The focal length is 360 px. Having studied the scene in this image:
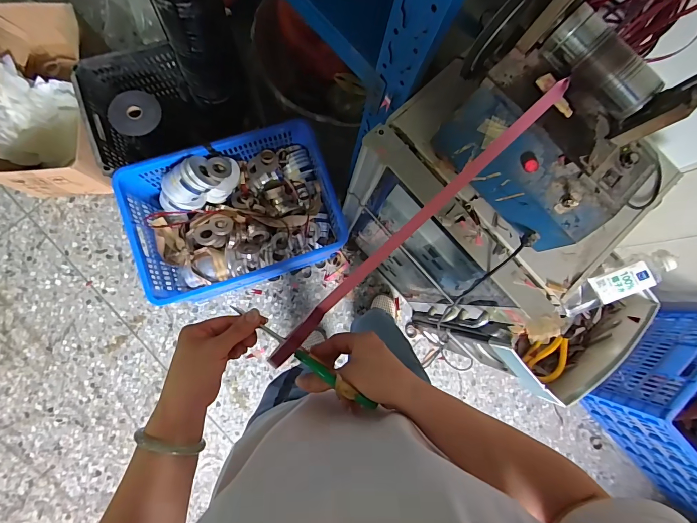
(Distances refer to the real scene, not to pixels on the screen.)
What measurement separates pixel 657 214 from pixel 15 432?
2.20 meters

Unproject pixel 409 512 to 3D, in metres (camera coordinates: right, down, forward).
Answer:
(0.038, 0.154, 0.223)

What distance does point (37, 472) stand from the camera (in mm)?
1227

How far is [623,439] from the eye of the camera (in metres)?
1.41

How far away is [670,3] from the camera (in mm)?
513

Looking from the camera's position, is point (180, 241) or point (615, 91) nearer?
point (615, 91)

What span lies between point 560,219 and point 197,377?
19.27 inches

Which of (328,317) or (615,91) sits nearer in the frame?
(615,91)

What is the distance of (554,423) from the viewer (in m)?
1.44

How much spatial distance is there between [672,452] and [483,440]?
51.64 inches

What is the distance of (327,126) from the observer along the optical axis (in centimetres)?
128.6

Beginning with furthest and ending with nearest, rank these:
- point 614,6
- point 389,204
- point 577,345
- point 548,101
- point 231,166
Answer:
point 231,166
point 389,204
point 577,345
point 614,6
point 548,101

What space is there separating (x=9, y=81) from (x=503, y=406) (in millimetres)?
2076

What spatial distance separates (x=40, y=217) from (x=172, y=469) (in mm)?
1362

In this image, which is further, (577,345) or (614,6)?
(577,345)

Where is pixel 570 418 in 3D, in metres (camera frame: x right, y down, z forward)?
(0.889, 0.630, 1.457)

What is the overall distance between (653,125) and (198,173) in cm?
100.8

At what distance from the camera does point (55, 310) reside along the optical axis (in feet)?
4.17

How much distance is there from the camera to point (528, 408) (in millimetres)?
1428

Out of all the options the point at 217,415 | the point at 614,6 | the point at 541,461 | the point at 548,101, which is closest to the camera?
the point at 541,461

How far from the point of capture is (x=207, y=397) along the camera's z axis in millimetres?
392

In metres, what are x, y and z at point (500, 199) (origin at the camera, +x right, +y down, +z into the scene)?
(0.231, -0.094, 0.551)

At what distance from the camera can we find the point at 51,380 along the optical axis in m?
1.25
